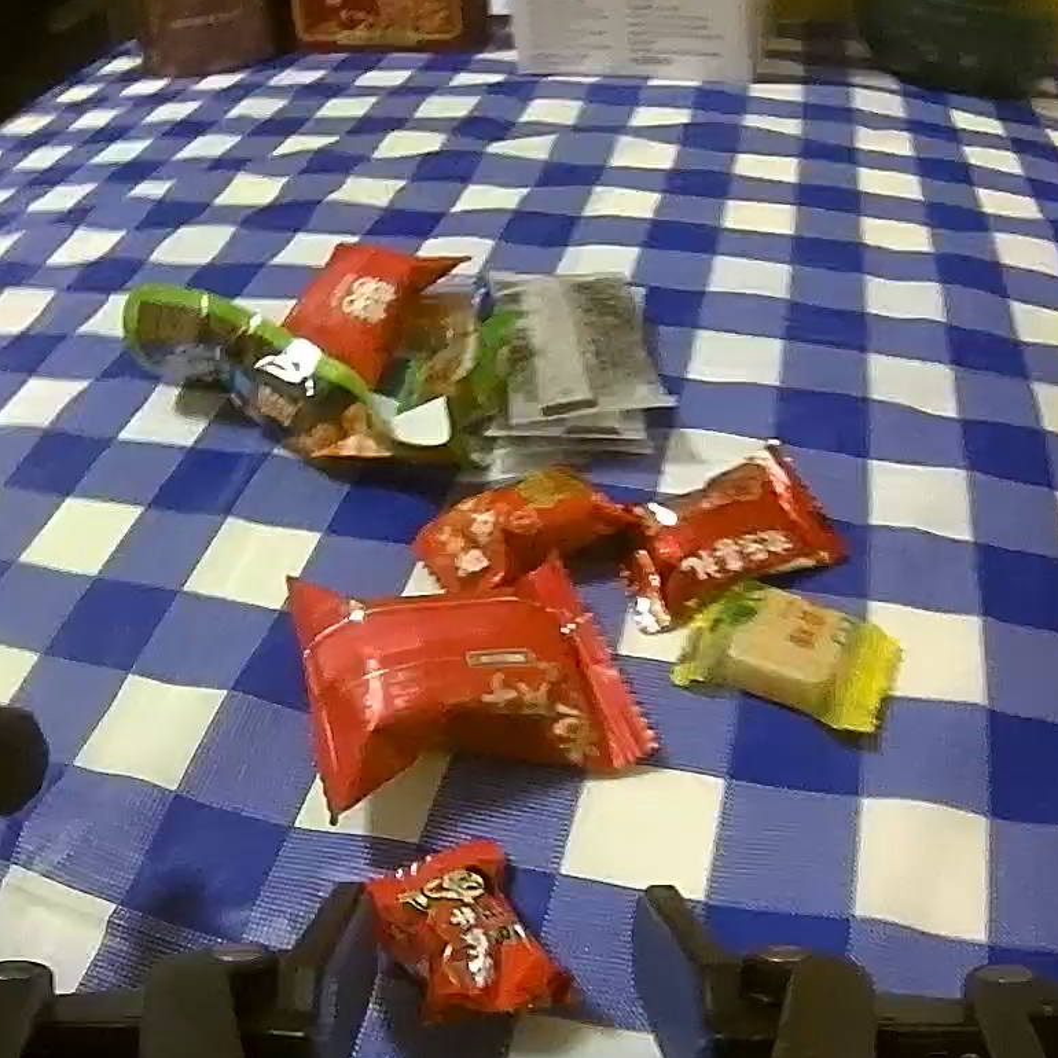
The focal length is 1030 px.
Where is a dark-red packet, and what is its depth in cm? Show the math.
Location: (447, 917)
Opposite edges: (409, 972), (516, 914)
Apparent size = √((516 − 409)² + (972 − 914)²) = 122 px
True size ≈ 2.1 cm
Distance from the camera = focal length × true size / apparent size = 1030 × 2.1 / 122 = 17.7 cm
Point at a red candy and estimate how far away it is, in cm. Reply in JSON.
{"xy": [752, 521], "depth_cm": 23.7}
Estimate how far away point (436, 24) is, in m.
0.535
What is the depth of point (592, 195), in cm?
39.3
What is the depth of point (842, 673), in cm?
21.1
